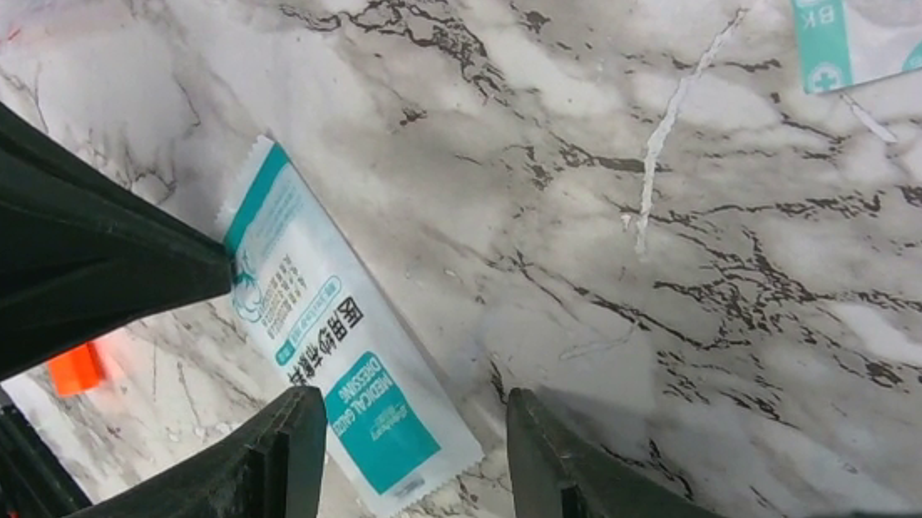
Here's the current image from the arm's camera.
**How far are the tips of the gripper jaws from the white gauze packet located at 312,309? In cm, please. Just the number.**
5.6

